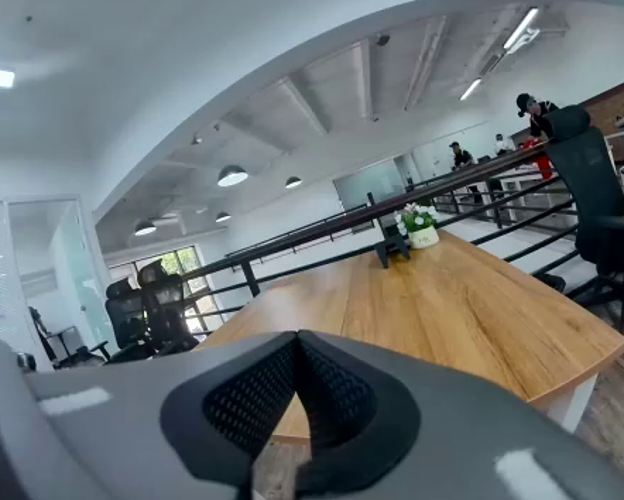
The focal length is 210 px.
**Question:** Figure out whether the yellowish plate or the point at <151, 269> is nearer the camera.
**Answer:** not in view

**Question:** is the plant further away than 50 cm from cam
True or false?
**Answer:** true

